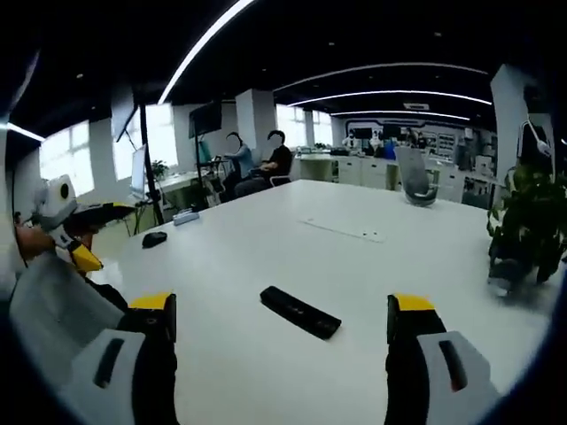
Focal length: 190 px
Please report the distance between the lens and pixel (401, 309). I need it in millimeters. About 78 mm.
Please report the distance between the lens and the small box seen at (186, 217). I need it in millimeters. About 715 mm.
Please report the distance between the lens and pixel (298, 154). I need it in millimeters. About 3756 mm.
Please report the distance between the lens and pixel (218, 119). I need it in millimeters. About 1706 mm.
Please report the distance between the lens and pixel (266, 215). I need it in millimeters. About 729 mm.
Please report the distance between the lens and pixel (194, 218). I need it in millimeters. About 739 mm.
